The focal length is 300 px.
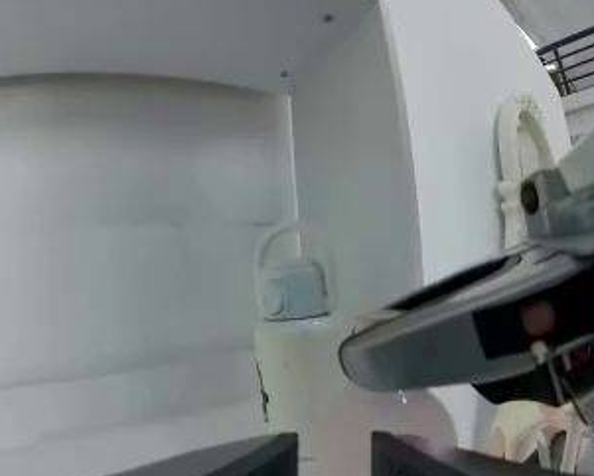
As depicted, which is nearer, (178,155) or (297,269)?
(297,269)

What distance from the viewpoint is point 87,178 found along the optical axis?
0.39 meters

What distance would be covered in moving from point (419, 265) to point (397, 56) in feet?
0.77

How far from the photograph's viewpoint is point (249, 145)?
1.634 feet

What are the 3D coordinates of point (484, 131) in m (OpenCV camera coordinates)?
(0.594, -0.369, 0.855)

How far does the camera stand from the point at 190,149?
1.499ft

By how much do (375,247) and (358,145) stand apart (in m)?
0.13

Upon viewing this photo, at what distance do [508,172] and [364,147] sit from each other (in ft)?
2.58

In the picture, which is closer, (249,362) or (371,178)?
(371,178)

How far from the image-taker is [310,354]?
23.4 cm

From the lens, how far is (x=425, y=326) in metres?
0.10

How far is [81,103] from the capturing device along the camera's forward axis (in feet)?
1.30

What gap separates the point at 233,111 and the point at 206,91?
5.6 cm

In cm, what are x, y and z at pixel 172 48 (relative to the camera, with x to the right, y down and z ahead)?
(-17.3, -26.4, 38.0)

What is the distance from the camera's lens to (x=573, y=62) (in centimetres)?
266.3

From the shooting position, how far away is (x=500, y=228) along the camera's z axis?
0.82 metres

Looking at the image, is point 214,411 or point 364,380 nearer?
point 364,380

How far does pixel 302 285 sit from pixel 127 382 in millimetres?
308

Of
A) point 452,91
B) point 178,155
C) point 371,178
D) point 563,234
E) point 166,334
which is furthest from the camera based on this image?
point 452,91

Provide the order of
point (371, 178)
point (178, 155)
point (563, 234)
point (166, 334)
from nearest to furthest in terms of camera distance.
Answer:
point (563, 234) < point (371, 178) < point (166, 334) < point (178, 155)

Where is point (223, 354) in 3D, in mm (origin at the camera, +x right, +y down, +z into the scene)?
(-114, 174, 427)

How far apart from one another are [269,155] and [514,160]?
2.695ft

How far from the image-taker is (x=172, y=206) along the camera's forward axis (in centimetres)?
43.4
